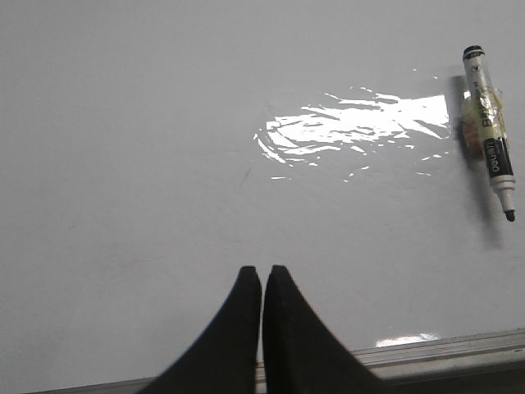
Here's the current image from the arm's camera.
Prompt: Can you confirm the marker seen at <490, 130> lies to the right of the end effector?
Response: Yep.

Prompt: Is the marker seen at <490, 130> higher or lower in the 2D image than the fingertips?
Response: Higher.

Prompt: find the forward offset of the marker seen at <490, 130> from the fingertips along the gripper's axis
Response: ~16.9 centimetres.

